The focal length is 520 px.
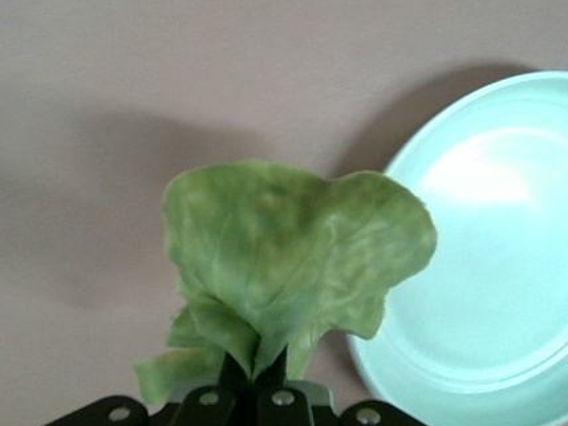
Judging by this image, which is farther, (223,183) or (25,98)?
(25,98)

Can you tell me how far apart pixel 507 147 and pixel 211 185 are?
7.37 inches

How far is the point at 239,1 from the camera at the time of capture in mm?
226

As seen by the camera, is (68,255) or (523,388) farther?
(523,388)

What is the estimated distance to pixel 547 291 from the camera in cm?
29.7

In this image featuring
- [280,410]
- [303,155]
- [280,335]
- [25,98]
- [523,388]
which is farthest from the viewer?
[523,388]

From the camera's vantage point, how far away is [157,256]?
0.25 m

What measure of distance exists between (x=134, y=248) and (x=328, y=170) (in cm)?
10.1

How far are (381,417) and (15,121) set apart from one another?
19.0 centimetres

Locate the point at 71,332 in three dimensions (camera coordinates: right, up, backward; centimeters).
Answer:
(-10.0, -5.6, -24.6)

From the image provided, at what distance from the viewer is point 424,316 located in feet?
0.92

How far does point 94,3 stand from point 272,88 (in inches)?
3.34

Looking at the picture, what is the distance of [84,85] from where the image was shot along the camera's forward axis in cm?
22.0

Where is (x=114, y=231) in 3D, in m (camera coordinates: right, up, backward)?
(-0.078, -0.008, -0.239)

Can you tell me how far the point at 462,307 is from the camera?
286mm

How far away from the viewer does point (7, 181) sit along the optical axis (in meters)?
0.22

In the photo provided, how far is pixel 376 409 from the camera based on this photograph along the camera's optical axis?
0.11 meters

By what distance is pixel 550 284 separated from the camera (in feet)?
0.97

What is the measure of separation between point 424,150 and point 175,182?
14.7 cm

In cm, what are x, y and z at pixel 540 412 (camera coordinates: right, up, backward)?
(14.7, -11.4, -29.9)

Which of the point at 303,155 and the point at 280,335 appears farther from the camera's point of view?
the point at 303,155

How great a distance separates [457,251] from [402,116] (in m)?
0.08

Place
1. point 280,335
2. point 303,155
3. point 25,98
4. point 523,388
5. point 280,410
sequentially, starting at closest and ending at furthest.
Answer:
1. point 280,410
2. point 280,335
3. point 25,98
4. point 303,155
5. point 523,388
